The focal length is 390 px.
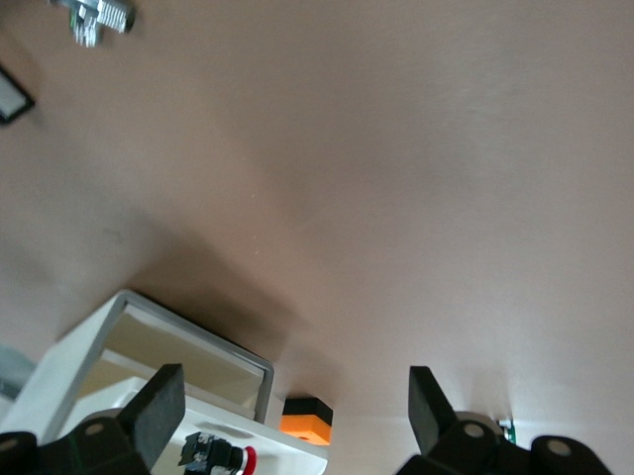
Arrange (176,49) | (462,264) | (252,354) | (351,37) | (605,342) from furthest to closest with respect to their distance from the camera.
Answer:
(252,354) → (605,342) → (462,264) → (176,49) → (351,37)

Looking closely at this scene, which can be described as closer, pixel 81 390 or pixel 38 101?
pixel 38 101

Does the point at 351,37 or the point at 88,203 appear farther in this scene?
the point at 88,203

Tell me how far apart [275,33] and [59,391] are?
46.2 cm

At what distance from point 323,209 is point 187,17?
187 mm

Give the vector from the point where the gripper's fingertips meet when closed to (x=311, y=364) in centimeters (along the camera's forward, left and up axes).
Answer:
(46.3, 0.4, -13.9)

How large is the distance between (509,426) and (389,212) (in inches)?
22.45

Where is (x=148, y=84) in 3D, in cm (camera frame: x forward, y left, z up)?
(29.6, 13.4, 12.2)

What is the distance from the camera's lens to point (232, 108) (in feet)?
0.985

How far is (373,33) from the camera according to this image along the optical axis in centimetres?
24.5

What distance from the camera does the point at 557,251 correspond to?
1.183ft

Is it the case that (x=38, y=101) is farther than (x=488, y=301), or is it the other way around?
(x=488, y=301)

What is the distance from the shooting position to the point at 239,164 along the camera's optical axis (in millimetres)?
342

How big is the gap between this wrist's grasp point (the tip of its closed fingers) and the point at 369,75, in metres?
0.209

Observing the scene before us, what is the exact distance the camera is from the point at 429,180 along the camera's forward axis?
1.058 feet

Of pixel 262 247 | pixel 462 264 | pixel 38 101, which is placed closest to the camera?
pixel 38 101

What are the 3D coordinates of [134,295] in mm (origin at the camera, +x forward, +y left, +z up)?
(528, 257, -74)

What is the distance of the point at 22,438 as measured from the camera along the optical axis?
0.098 metres

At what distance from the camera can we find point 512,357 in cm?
51.7

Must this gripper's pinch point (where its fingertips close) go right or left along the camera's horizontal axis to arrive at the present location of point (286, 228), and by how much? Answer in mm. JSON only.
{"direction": "left", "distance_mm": 24}

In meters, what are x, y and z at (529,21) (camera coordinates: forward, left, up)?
(0.227, -0.125, 0.131)

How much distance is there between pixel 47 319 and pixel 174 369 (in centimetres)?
66.0

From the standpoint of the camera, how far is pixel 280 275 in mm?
457

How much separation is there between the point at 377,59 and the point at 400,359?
439mm

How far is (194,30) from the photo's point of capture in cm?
26.0

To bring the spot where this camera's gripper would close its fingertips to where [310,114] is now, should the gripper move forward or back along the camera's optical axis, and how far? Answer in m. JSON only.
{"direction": "forward", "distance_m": 0.130}

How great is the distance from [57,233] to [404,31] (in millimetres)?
449
